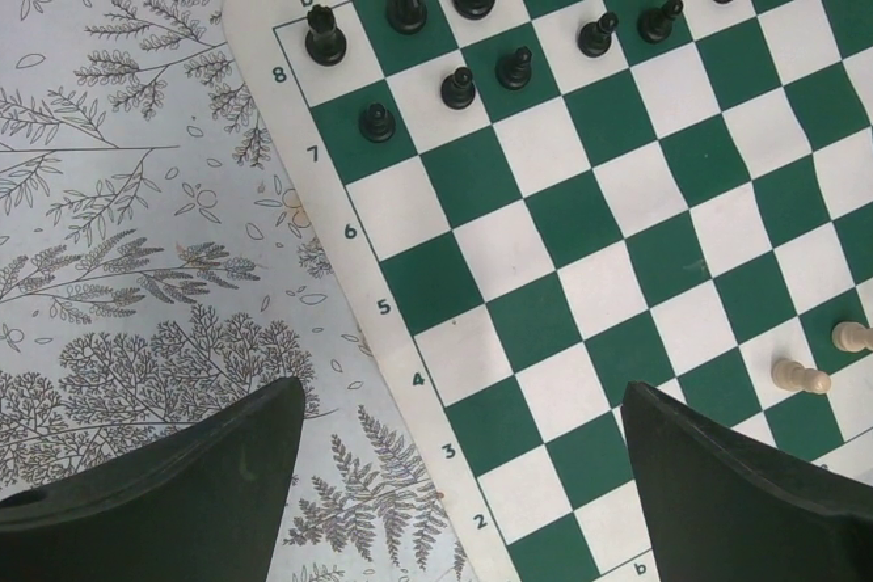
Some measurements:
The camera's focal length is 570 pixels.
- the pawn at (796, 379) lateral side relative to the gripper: right
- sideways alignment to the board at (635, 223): 80 millimeters right
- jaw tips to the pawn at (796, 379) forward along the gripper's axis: 73 millimeters
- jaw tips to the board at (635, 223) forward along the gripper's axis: 131 millimeters
